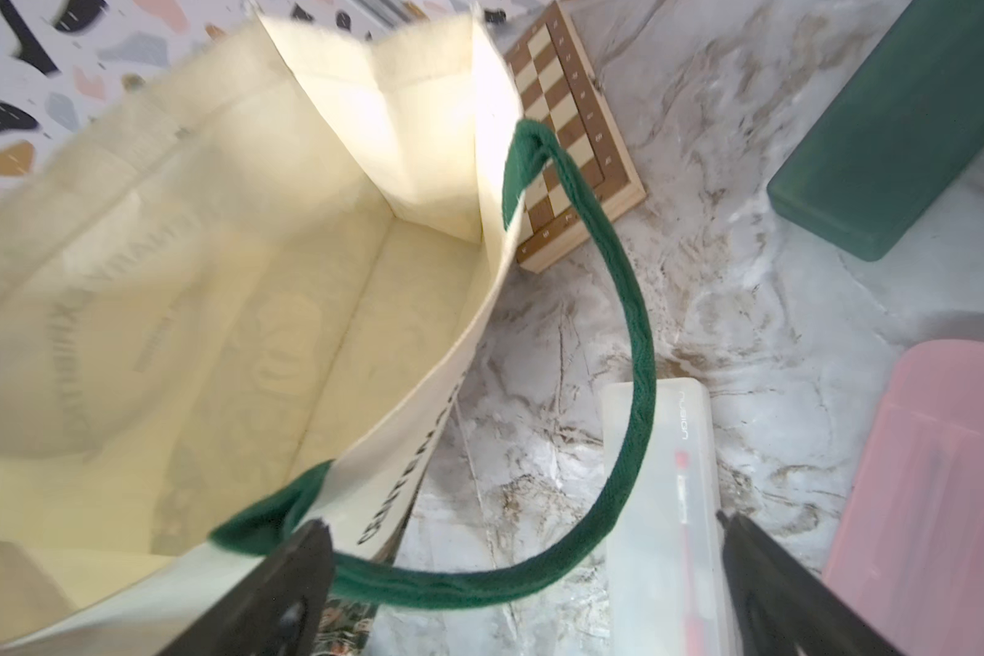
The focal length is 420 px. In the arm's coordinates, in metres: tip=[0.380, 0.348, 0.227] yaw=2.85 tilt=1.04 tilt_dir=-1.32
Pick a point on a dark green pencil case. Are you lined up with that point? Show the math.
Dark green pencil case: at (938, 98)
Spot straight below the gripper: (605, 528)
Gap right in the picture ≈ 0.119 m
Gap up in the picture ≈ 0.183 m
Picture right, in the arm's axes = (cos(yaw), sin(yaw)) = (cos(2.85), sin(2.85)) = (-0.958, 0.287)
Picture up, in the arm's axes = (-sin(yaw), cos(yaw)) = (-0.287, -0.958)
Move = gap right × picture right + gap up × picture up = 0.119 × (-0.958, 0.287) + 0.183 × (-0.287, -0.958) = (-0.167, -0.141) m
Target = tip + move = (0.380, 0.348) + (-0.167, -0.141) = (0.213, 0.207) m
Distance to move = √((-0.167)² + (-0.141)²) = 0.219 m
Lined up (within 0.02 m)? 0.219 ≥ 0.02, so no
